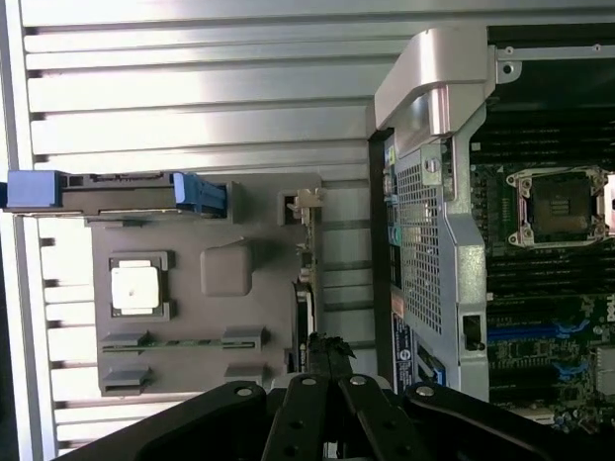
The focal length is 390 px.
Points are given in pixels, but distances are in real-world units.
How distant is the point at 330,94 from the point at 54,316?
1.124 feet

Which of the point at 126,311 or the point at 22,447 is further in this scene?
the point at 22,447

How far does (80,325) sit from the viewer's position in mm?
376

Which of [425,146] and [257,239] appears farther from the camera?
[257,239]

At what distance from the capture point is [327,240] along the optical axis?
380mm

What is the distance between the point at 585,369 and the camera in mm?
370

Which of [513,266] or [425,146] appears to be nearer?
[425,146]

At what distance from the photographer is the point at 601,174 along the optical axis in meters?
0.363

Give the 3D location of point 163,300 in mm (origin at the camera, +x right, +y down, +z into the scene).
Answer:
(-134, 65, 361)

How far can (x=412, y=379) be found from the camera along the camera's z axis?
14.44 inches

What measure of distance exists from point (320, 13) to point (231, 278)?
0.917 ft

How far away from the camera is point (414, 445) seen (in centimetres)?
7.5

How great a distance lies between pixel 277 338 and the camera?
1.233 ft

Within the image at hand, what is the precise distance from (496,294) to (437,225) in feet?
0.557

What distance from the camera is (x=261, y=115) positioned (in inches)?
14.71

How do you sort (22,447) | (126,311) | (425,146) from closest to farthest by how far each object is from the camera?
(425,146), (126,311), (22,447)

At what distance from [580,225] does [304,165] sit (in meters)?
0.269

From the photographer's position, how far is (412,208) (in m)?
0.286

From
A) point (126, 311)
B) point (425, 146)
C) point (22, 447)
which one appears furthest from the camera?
point (22, 447)

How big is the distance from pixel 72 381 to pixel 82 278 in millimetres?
102

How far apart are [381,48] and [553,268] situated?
26.6 cm

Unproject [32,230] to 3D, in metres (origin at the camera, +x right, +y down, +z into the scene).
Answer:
(-0.266, 0.001, 0.373)

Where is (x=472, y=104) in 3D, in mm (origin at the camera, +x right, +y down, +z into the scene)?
(91, -69, 213)
